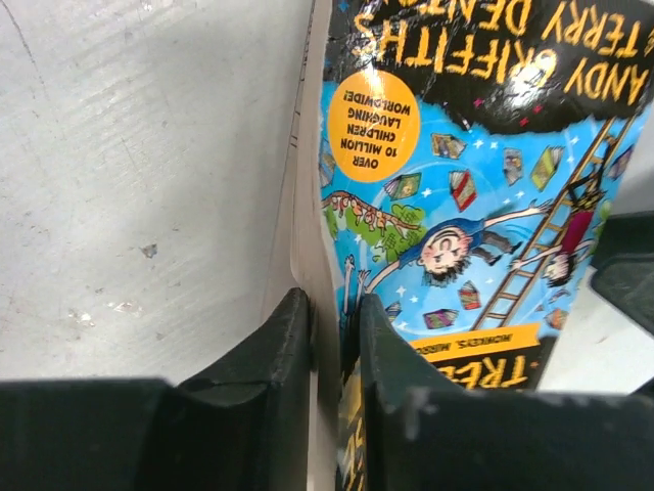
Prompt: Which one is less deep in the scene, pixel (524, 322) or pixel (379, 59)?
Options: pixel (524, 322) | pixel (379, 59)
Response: pixel (379, 59)

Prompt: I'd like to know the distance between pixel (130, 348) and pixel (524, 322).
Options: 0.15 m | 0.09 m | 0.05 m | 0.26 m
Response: 0.15 m

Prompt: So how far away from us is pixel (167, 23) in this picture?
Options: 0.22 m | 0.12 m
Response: 0.12 m

